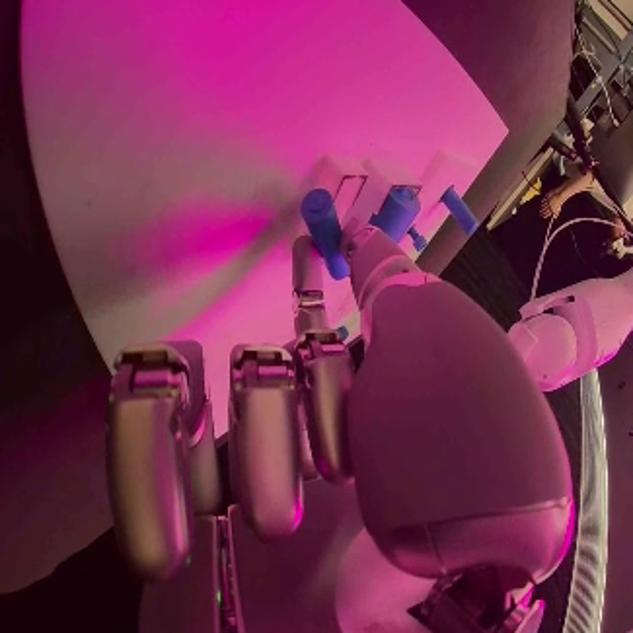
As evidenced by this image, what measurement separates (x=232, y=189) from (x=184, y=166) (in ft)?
0.08

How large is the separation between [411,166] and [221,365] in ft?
0.60

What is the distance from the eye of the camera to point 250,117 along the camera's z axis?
7.9 centimetres

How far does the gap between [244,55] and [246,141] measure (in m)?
0.03

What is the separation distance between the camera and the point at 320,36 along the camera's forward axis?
0.07 m

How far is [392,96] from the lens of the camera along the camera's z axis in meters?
0.11

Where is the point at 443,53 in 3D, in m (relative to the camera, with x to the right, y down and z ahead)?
(0.060, -0.109, 0.097)

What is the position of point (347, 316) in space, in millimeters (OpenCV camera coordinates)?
(40, 0, 335)

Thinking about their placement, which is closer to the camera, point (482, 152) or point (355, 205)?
point (355, 205)

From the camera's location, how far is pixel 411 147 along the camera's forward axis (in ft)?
0.48

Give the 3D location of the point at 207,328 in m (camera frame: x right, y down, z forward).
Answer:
(-0.065, 0.005, 0.151)

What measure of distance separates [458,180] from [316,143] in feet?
0.65

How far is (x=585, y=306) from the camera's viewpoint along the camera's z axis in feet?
0.78

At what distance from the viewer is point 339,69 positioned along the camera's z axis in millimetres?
82

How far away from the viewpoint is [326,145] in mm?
108

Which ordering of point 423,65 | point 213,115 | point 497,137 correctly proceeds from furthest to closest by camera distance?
1. point 497,137
2. point 423,65
3. point 213,115

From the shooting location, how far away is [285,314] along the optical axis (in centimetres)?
20.9

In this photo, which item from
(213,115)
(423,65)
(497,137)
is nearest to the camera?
(213,115)

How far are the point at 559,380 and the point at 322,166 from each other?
0.36 m

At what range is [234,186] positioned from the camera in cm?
9.6

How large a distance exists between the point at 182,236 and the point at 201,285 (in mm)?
30

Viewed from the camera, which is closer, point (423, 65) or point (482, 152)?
point (423, 65)
